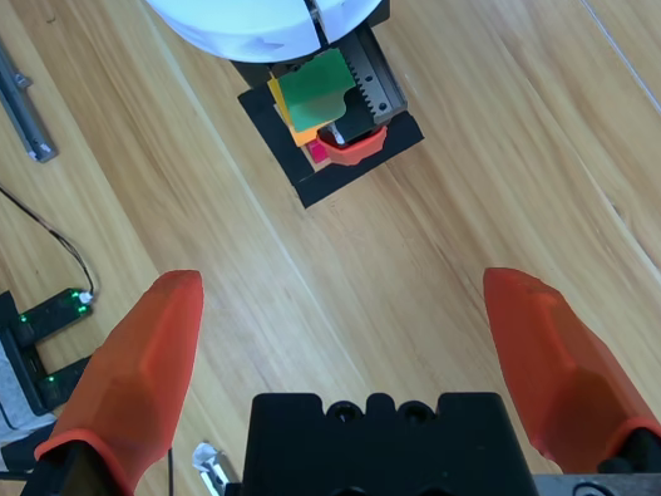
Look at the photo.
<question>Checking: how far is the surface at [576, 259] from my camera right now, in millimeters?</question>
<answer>approximately 350 millimeters</answer>
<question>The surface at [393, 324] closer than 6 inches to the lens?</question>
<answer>no</answer>
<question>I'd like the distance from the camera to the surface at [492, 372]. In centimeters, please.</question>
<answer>approximately 35 centimeters</answer>
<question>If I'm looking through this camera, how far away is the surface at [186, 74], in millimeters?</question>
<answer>approximately 380 millimeters</answer>
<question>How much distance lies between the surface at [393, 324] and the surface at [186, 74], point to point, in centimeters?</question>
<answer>approximately 25 centimeters</answer>
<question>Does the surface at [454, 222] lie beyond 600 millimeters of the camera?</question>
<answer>no</answer>
